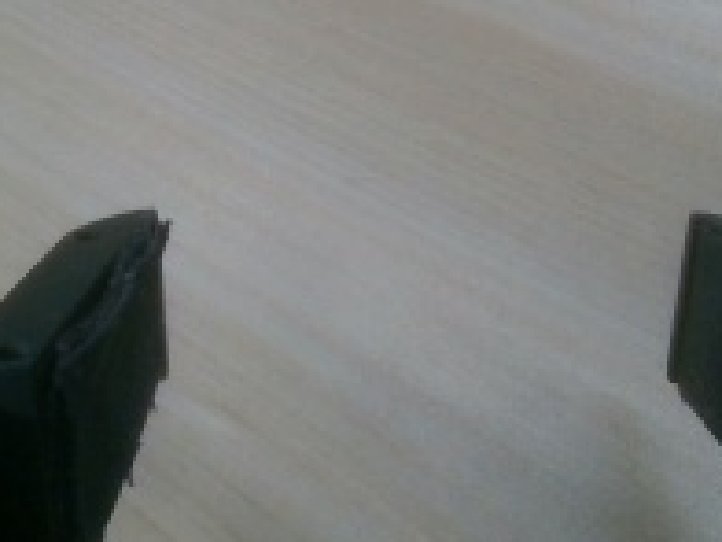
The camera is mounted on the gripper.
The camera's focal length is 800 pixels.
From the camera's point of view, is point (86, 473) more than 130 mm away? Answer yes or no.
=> no
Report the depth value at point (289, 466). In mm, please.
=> 132 mm or so.
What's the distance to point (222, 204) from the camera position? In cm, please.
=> About 15.5 cm.
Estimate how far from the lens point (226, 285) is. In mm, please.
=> Somewhere near 147 mm.
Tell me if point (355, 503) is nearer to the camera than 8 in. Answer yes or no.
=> yes
